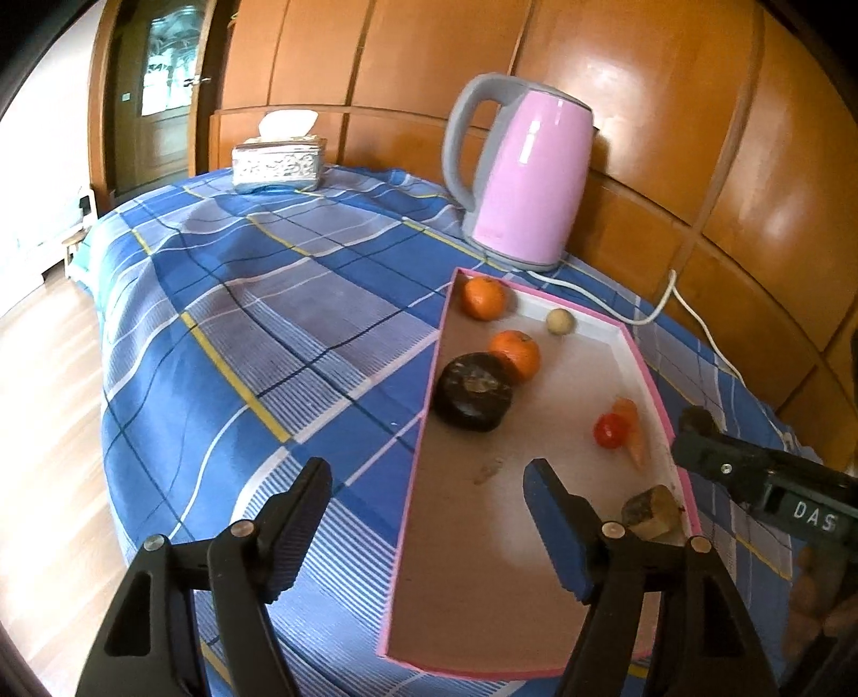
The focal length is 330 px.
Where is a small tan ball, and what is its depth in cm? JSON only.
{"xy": [561, 322], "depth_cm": 29.4}
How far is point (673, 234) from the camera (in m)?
0.396
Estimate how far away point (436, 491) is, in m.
0.168
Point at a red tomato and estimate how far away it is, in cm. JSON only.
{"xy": [611, 430], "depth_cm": 20.0}
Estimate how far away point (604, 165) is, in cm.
40.4
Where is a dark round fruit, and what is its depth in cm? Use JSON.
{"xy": [473, 391], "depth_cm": 19.2}
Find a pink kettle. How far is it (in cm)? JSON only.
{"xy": [529, 182], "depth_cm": 32.6}
